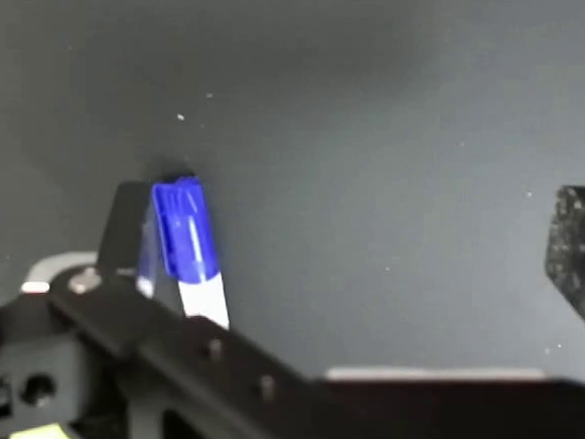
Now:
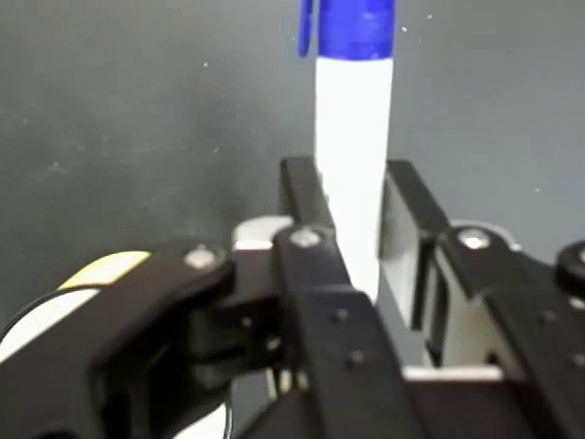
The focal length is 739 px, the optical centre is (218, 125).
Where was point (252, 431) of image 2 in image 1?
on the gripper
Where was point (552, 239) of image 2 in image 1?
[414, 318]
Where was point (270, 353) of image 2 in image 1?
on the gripper
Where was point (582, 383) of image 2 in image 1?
on the gripper
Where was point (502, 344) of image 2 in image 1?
on the gripper
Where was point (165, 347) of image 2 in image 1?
on the gripper
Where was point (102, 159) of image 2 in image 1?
out of view
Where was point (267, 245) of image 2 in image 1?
on the gripper
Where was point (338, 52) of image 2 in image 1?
moved
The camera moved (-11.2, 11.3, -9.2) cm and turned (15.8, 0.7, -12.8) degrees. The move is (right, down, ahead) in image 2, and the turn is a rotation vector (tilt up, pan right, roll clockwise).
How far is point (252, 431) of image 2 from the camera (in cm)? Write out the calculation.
Match in image 1: it moves with the camera, so can't triangulate
Depth ~ 8.8 cm
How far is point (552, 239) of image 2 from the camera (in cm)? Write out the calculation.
Match in image 1: (414, 318)
Lens distortion: small
Corrected for the turn = (414, 318) rotated by (-15.8, -0.7, 12.8) degrees = (351, 602)
Shift in y = 602 - 239 = 363 px
Pixels from centre = 602 - 125 = 477 px
Depth = (focal length * move down - pixels from centre * move ahead) / shift = (739 * 11.3 - 477 * (-9.2)) / 363 = (8350.7 - (-4388.4)) / 363 = 12739.1 / 363 = 35.1 cm
